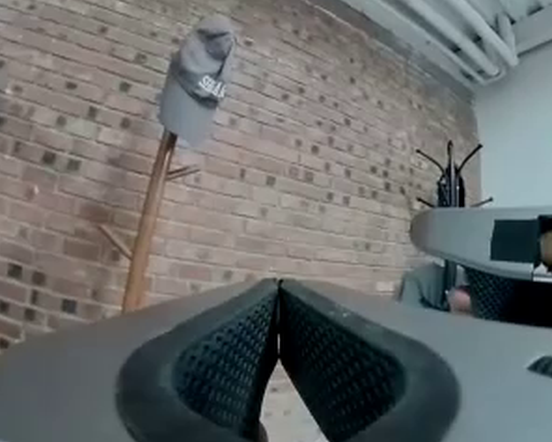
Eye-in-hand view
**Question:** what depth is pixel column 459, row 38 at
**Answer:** The camera is 1314 mm from pixel column 459, row 38.

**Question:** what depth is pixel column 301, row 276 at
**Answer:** The camera is 1108 mm from pixel column 301, row 276.

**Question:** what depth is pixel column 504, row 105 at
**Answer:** The camera is 1697 mm from pixel column 504, row 105.

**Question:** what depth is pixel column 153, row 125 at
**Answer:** The camera is 839 mm from pixel column 153, row 125.

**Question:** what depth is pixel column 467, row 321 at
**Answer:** The camera is 79 mm from pixel column 467, row 321.

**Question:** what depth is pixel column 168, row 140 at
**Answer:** The camera is 541 mm from pixel column 168, row 140.

